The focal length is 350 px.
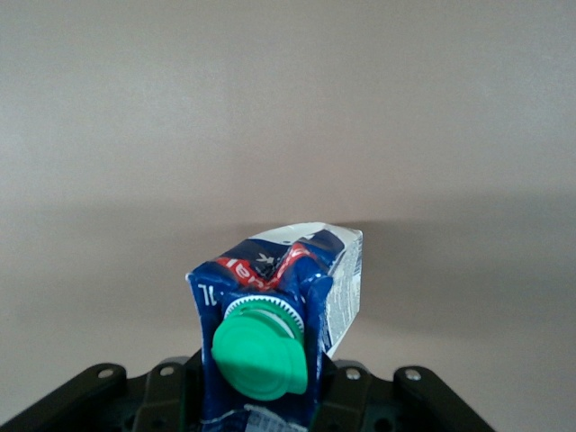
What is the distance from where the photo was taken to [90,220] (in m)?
0.35

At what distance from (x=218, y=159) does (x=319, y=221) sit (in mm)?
105

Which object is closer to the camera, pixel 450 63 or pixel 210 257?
pixel 450 63

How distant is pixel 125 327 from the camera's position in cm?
36.6

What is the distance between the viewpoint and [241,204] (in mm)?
315

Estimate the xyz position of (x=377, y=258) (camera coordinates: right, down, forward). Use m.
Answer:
(0.076, 0.036, 0.305)

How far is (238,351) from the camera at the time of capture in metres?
0.12

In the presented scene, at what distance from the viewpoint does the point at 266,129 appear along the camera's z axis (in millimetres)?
298

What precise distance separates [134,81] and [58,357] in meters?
0.32

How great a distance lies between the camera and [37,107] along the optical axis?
0.33 meters

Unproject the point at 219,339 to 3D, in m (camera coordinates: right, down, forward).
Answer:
(-0.025, 0.042, 0.120)

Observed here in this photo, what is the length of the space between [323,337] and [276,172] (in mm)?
202

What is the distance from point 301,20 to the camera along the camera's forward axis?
0.28 m

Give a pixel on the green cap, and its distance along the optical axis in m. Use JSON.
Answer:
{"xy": [261, 350], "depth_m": 0.113}

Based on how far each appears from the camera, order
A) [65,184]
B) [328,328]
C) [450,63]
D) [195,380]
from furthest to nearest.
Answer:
[65,184]
[450,63]
[328,328]
[195,380]

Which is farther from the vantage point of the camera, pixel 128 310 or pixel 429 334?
pixel 128 310

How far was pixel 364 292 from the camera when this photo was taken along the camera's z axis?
313 mm

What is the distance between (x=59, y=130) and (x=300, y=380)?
0.34 m
